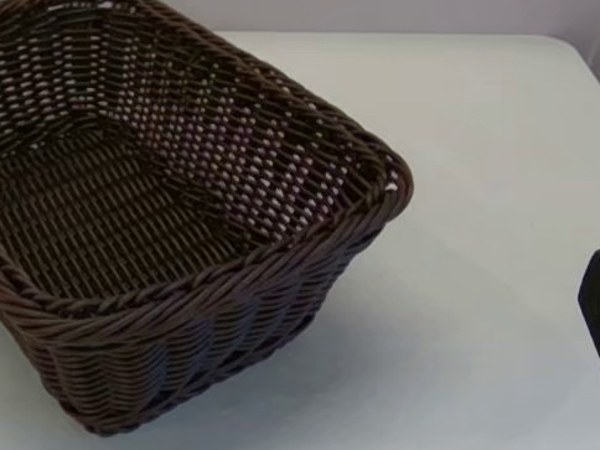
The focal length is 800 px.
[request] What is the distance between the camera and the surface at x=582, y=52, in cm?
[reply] 75.9 centimeters
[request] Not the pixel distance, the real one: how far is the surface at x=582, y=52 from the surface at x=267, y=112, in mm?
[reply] 420 millimeters
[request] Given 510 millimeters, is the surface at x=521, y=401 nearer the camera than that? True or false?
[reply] true
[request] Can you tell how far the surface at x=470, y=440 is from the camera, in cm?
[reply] 37.7 centimeters
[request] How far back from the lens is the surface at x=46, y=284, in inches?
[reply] 16.6 inches
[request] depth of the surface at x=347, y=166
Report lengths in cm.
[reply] 40.2 centimeters
